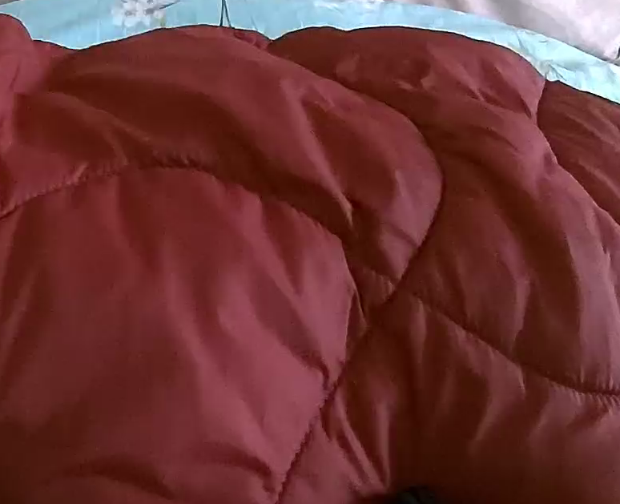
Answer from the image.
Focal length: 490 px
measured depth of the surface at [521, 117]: 0.193 m
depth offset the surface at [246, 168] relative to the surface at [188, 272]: 0.028 m
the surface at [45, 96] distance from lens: 0.152 m
